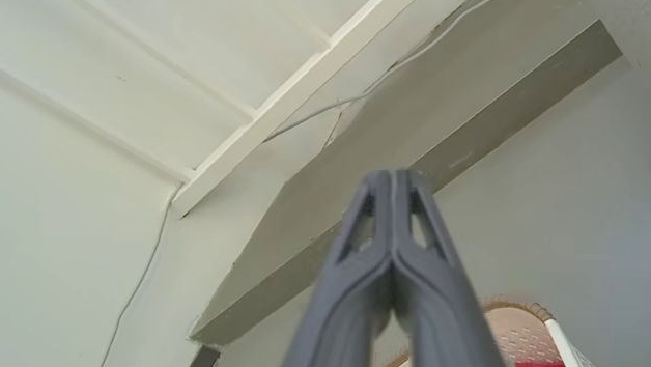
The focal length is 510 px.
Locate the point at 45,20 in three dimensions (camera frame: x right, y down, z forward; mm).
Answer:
(-486, -286, 901)

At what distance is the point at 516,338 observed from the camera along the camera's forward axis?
1.556 feet

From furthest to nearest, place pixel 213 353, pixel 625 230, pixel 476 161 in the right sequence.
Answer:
pixel 213 353
pixel 476 161
pixel 625 230

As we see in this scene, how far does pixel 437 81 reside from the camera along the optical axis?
2.845ft

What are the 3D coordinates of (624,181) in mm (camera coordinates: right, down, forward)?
(351, -1, 563)

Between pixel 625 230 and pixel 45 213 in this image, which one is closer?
pixel 625 230

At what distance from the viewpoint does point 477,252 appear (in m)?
0.686

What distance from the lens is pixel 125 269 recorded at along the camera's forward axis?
1.003 m

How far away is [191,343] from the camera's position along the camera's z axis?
1.082 m

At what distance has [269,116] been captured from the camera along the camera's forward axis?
894 mm

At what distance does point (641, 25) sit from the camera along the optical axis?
1.069ft

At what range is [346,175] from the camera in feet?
3.094

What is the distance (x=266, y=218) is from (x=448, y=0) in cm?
59.1

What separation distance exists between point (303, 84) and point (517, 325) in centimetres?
53.5

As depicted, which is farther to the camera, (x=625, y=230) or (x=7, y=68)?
(x=7, y=68)

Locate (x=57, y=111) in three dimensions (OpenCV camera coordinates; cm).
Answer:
(-46.5, -12.8, 91.7)

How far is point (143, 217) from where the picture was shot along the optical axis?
39.79 inches

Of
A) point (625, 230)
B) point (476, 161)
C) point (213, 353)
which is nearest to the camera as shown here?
point (625, 230)

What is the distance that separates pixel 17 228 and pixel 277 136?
1.636ft

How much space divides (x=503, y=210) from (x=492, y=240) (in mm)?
45

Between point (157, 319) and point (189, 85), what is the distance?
1.522ft

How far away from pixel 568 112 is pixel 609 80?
2.70 inches
